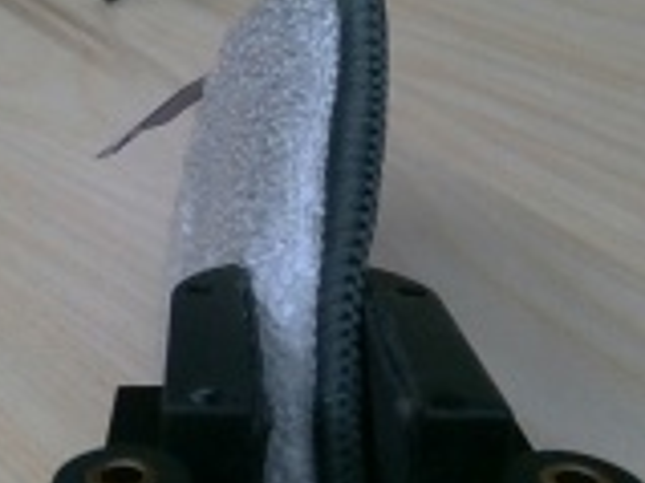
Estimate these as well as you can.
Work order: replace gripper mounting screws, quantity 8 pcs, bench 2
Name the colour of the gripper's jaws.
Black
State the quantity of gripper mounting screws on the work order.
The work order lists 8 pcs of gripper mounting screws.
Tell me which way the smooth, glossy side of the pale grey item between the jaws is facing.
It isn't glossy; its pale side is fuzzy and faces left.
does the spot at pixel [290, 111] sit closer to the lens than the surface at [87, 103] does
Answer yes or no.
yes
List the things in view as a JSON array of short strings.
["black gripper jaws", "fuzzy light grey item with a dark ridged edge", "thin dark strip", "pale wood-grain surface"]
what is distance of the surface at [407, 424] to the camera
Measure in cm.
7.5 cm
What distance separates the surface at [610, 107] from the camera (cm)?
22.5 cm
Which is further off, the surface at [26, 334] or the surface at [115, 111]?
the surface at [115, 111]
